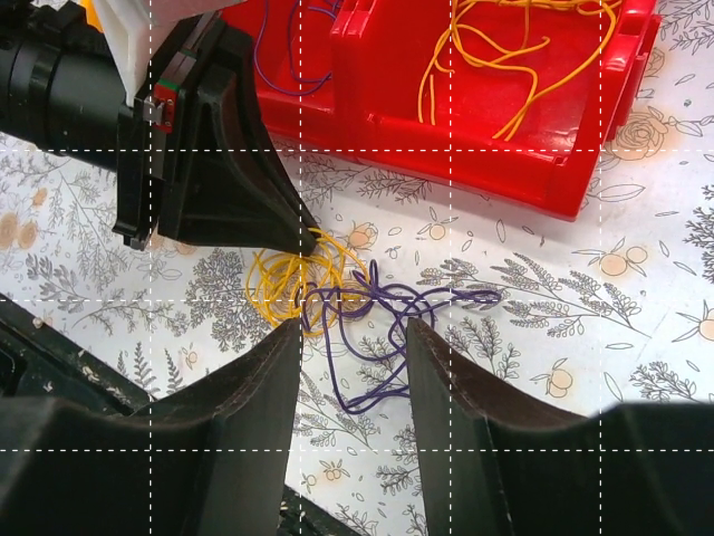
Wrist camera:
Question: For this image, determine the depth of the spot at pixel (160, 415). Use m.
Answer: about 0.069 m

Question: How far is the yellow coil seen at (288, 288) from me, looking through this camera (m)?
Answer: about 0.282 m

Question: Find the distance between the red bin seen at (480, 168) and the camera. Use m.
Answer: about 0.207 m

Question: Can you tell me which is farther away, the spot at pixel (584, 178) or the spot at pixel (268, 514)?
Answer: the spot at pixel (584, 178)

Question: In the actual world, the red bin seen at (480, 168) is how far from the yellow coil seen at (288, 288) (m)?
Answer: about 0.140 m

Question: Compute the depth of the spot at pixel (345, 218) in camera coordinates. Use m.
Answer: about 0.276 m

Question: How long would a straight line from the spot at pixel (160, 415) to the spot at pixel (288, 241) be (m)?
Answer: about 0.186 m

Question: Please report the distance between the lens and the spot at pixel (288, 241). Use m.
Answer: about 0.250 m

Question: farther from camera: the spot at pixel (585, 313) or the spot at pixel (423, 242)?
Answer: the spot at pixel (423, 242)

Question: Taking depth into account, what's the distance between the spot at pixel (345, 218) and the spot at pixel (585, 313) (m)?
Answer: about 0.145 m

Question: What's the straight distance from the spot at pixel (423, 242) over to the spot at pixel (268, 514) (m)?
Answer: about 0.180 m

